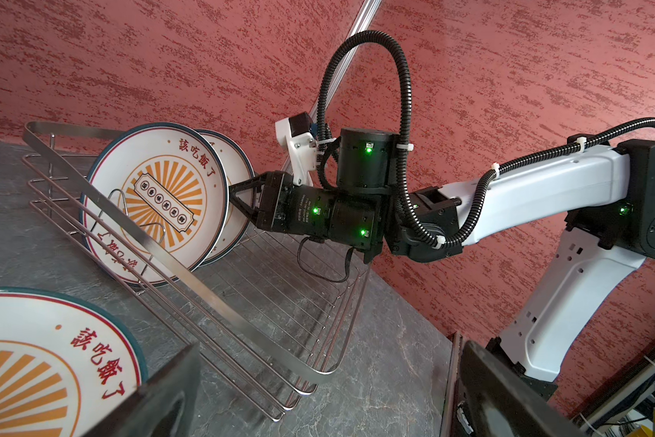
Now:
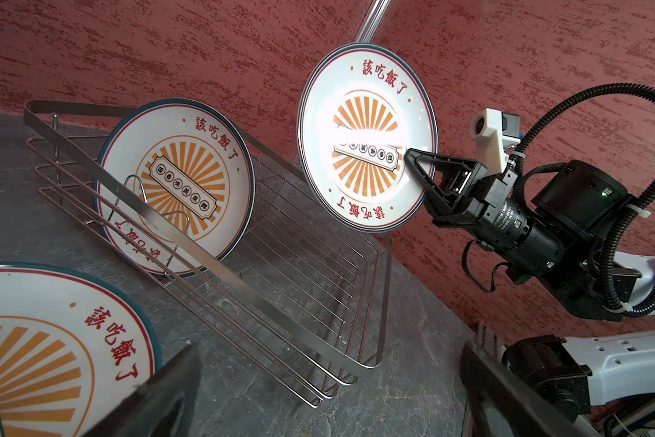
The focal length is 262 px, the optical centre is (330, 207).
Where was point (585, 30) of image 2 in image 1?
[533, 65]
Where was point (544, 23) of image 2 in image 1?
[499, 58]
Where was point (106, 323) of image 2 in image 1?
[92, 344]
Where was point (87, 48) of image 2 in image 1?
[72, 76]
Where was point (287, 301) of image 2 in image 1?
[269, 318]
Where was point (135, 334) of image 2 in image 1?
[121, 353]
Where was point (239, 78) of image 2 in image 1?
[222, 102]
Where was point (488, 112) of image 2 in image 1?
moved
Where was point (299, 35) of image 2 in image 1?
[280, 63]
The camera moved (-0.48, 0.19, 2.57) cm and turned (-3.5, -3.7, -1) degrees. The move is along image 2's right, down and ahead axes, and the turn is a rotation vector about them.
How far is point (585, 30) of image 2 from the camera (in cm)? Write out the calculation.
In image 1: (533, 65)
Lens distortion: small, but non-square pixels can throw off triangulation
Estimated depth ≈ 56.7 cm
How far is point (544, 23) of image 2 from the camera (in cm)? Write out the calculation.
In image 1: (499, 58)
Lens distortion: small, but non-square pixels can throw off triangulation
Estimated depth ≈ 60.4 cm
